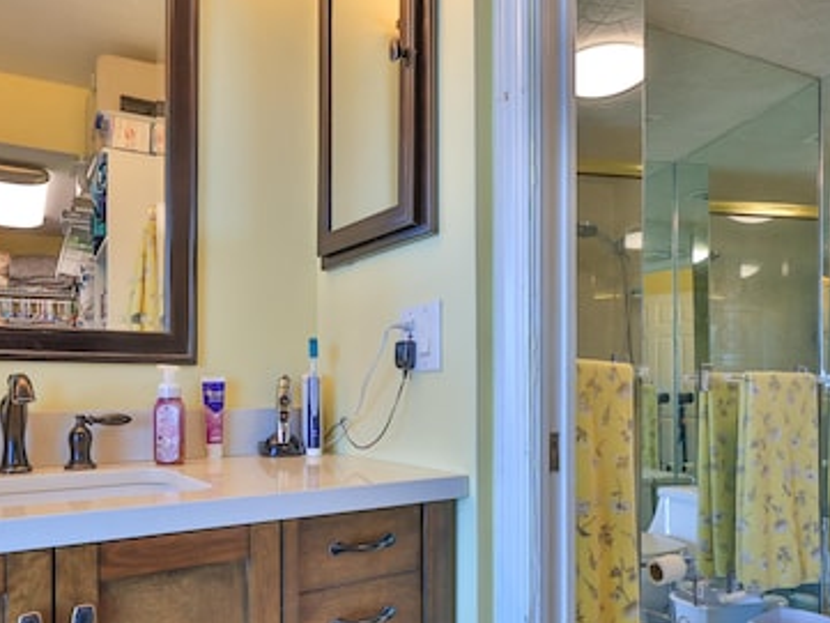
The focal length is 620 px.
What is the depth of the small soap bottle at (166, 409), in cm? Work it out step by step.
Opposite edges: (168, 365), (167, 465)
True span ≈ 21.9 cm
Span in the image = sqrt((168 - 167)^2 + (465 - 365)^2) = 100 px
Distance = focal length * true span / span in the image = 620 * 21.9 / 100 = 135.8 cm
